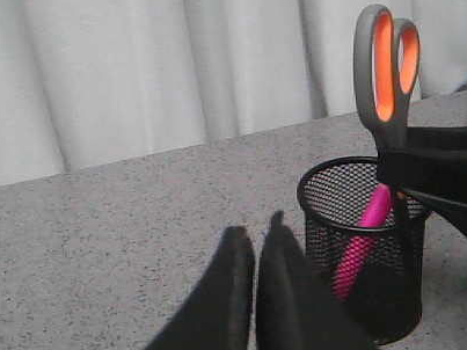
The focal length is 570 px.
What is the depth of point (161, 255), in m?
0.487
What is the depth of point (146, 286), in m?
0.453
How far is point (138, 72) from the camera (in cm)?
59.7
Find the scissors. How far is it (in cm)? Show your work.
Position in the image: (384, 81)
Edge pixels: (387, 7), (387, 148)
Apparent size = 148 - 7 = 141 px
Actual size ≈ 7.9 cm
Distance = focal length · actual size / apparent size = 570 · 7.9 / 141 = 31.9 cm
